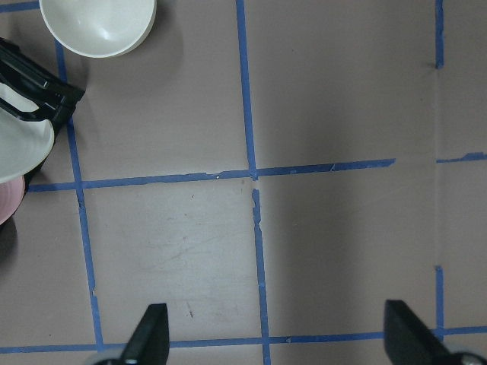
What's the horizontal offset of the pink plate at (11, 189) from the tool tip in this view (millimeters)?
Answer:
307mm to the left
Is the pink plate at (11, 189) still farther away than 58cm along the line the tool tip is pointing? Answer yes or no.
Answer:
no
